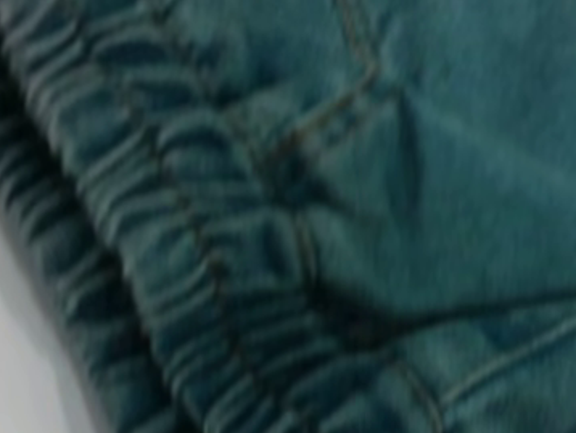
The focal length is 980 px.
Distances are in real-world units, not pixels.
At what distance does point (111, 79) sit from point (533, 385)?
0.406 feet

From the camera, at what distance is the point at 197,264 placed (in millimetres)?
210

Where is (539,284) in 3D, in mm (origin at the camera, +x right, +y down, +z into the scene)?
(65, 17, 250)

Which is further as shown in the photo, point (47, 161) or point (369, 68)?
point (369, 68)

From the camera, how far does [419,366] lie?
0.744 ft

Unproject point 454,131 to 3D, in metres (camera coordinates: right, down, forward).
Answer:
(0.044, -0.023, 0.261)

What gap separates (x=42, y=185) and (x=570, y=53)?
0.620 feet

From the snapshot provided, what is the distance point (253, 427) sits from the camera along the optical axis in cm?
20.6

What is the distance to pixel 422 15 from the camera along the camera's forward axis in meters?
0.292

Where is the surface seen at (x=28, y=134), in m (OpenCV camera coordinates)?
(-0.055, -0.017, 0.215)

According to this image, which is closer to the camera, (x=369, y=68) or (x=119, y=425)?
(x=119, y=425)

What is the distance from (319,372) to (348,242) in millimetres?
32

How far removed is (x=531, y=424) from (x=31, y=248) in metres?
0.124

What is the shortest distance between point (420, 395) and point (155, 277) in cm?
6.7

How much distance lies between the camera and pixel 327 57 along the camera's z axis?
0.257 m

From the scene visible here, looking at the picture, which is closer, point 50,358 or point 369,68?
point 50,358

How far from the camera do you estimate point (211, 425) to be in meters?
0.205

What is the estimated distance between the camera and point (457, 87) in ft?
0.949

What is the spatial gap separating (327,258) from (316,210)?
14 millimetres

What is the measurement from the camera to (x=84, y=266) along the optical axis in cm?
21.0

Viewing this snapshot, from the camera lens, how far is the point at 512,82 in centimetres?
30.3
